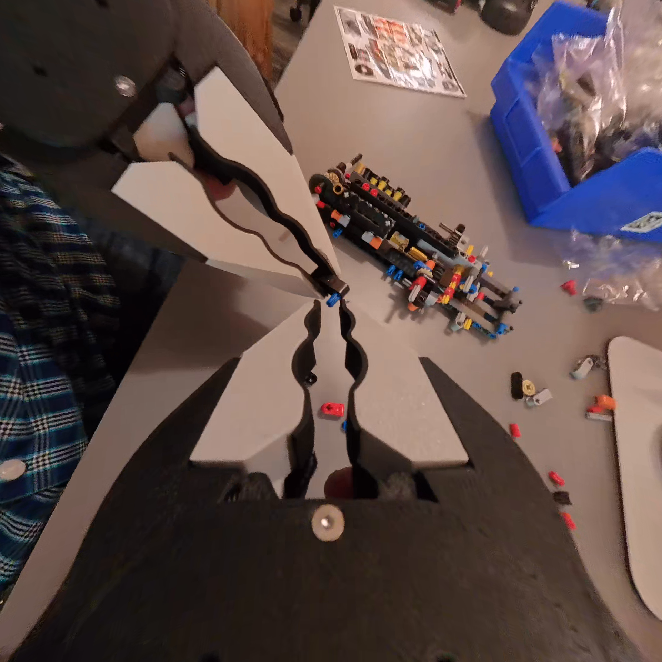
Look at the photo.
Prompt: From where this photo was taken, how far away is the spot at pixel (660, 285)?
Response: 30.8 cm

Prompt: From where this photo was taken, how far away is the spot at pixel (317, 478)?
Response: 17.8 cm

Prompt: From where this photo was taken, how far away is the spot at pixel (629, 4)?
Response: 25.6 cm

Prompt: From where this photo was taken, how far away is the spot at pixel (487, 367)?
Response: 23.6 cm

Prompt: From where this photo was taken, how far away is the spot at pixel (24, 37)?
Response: 8.6 cm

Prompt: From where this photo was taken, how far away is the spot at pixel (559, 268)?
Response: 29.9 cm

